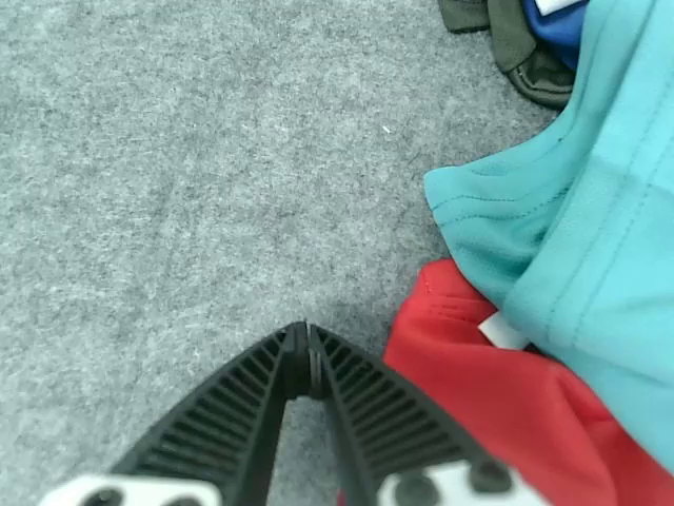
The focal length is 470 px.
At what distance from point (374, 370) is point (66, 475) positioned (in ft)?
0.330

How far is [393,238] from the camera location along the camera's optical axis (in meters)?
0.165

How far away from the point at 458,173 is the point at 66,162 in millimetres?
136

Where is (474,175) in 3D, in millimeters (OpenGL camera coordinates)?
(47, 26, -160)

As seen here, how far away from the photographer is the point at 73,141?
0.555 ft

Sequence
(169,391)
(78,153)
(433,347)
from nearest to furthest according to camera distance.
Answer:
(433,347) → (169,391) → (78,153)

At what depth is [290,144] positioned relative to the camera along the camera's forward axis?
173mm

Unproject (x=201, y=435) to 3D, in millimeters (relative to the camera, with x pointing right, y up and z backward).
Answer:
(-25, -34, -89)

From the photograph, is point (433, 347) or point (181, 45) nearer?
point (433, 347)

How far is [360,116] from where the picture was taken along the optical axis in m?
0.178

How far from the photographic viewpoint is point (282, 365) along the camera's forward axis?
11.6cm

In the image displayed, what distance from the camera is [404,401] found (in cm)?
9.7

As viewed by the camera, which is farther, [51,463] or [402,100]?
[402,100]

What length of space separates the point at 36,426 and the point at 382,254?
0.120 m

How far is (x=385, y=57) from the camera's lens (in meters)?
0.186

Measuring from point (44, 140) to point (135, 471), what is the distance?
13.6cm

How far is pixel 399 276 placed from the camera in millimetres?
161

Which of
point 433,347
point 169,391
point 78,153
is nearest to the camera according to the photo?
point 433,347

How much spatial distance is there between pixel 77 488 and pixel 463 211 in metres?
0.126

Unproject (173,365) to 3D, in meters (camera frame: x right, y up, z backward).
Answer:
(-0.051, -0.035, -0.149)

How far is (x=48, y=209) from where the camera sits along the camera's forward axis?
0.162 meters

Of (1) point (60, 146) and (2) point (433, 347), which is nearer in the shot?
(2) point (433, 347)

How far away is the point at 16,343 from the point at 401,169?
0.457ft
